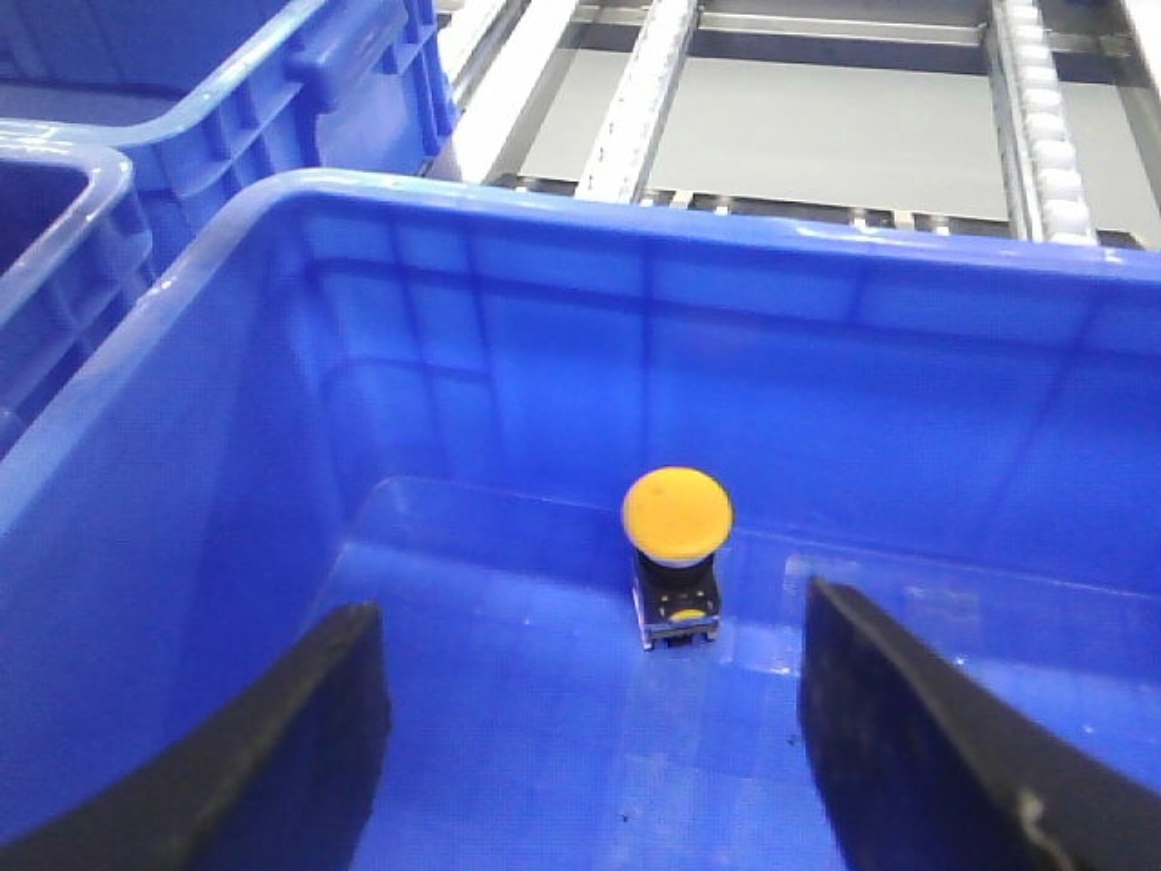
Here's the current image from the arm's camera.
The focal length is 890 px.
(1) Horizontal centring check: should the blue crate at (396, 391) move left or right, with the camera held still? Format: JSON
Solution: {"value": "right"}
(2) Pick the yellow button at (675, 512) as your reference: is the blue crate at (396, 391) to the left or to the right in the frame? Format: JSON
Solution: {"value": "left"}
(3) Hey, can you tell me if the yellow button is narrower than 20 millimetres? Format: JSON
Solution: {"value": false}
